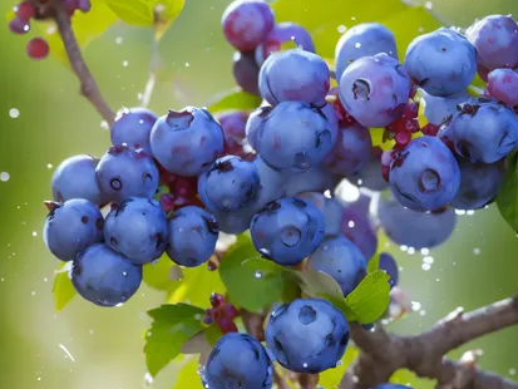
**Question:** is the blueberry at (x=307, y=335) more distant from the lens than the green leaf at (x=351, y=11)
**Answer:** No

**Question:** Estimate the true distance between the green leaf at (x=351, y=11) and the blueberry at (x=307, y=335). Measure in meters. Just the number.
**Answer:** 0.115

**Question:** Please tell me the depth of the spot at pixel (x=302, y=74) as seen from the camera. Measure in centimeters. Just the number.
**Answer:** 24.9

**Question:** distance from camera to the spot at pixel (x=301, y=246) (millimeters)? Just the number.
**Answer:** 247

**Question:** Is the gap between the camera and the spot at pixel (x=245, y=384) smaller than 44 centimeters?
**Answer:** Yes

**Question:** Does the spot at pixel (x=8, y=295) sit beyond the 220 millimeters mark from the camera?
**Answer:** Yes

